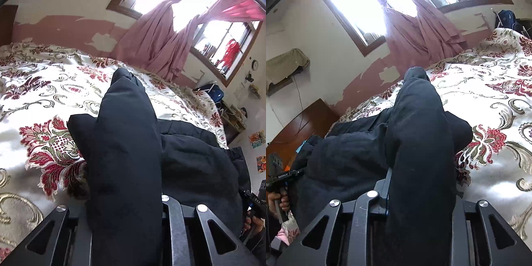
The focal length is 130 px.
Operator: please estimate depth for the surface at column 358, row 75
(Unit: cm) No need to be exact. Don't use digits.
Robot: one hundred twenty-nine centimetres
Operator: please estimate depth for the surface at column 345, row 111
(Unit: cm) No need to be exact. Don't use digits.
Robot: one hundred fifty-nine centimetres
Operator: please estimate depth for the surface at column 315, row 131
(Unit: cm) No need to be exact. Don't use digits.
Robot: one hundred twenty-seven centimetres
Operator: please estimate depth for the surface at column 327, row 45
(Unit: cm) No need to be exact. Don't use digits.
Robot: one hundred ten centimetres
Operator: please estimate depth for the surface at column 446, row 81
(Unit: cm) No need to be exact. Don't use digits.
Robot: thirty-seven centimetres
Operator: please estimate depth for the surface at column 378, row 47
(Unit: cm) No need to be exact. Don't use digits.
Robot: one hundred eight centimetres
